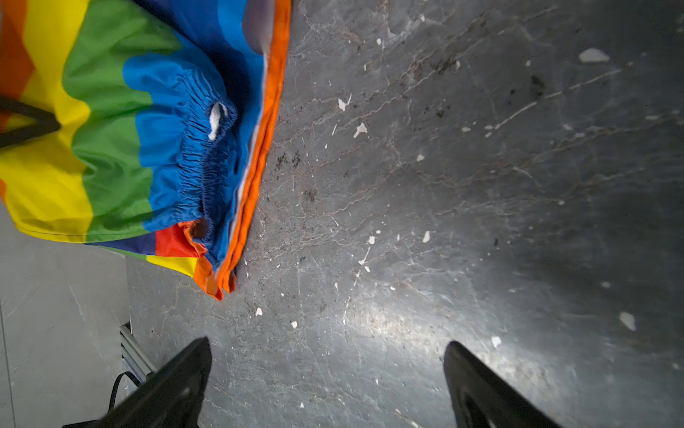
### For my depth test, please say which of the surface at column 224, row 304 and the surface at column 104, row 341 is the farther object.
the surface at column 104, row 341

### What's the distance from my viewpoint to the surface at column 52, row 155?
226mm

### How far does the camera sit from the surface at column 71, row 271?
535mm

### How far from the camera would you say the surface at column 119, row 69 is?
202mm

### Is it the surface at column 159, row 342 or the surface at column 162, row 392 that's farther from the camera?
the surface at column 159, row 342

